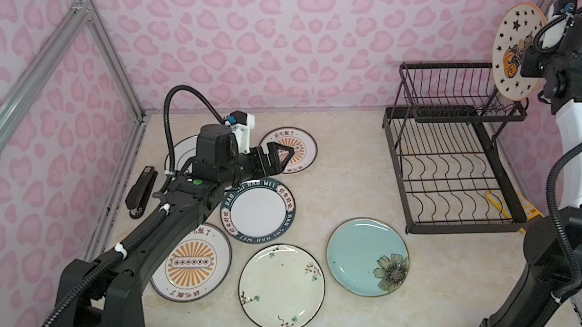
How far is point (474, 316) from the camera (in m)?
0.824
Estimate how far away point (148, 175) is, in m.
1.043
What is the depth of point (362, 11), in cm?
100.1
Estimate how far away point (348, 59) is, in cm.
112.0
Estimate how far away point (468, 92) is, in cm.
122.6
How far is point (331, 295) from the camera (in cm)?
85.0
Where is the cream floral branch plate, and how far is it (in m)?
(282, 288), 0.855 m
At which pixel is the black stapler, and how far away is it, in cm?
(148, 176), 103.8 cm
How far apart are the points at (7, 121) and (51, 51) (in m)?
0.207
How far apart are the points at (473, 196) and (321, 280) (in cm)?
47.1
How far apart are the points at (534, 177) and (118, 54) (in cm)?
126.7
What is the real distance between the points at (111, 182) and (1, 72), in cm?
47.6
